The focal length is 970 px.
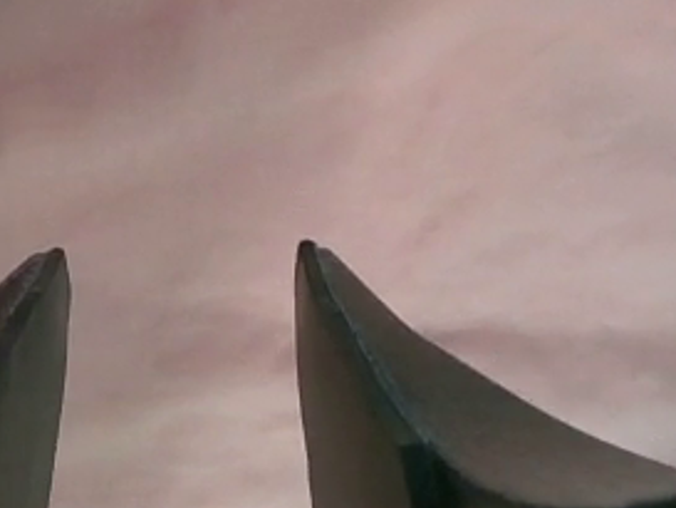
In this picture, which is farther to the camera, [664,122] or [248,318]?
[664,122]

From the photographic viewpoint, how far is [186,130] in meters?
0.176

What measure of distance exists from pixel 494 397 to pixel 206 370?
12.2cm

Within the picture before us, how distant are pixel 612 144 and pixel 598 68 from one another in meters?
0.022

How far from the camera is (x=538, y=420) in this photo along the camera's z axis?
0.291ft

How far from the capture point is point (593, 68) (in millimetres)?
215

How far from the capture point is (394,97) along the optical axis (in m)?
0.195

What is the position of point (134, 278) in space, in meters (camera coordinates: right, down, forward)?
(-0.040, 0.005, 0.187)

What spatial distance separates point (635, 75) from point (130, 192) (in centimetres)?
11.7

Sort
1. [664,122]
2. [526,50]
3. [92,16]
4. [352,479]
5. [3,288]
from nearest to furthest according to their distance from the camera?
[352,479] < [3,288] < [92,16] < [526,50] < [664,122]

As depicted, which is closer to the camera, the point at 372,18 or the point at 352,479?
the point at 352,479

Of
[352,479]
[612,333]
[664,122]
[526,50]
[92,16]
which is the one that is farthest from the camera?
[612,333]

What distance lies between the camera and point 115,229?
0.179m

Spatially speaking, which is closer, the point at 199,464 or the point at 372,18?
the point at 372,18

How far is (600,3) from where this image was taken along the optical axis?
207 mm

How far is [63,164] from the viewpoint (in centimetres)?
16.7

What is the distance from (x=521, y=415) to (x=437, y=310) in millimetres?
142

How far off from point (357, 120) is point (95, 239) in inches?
2.22

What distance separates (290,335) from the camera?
0.214 metres

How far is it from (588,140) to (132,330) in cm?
11.0

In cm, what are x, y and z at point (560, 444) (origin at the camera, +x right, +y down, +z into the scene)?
(1.7, 1.5, 8.2)

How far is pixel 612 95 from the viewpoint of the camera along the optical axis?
22.3 centimetres

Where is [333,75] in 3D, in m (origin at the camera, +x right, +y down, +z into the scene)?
(-0.001, -0.034, 0.185)
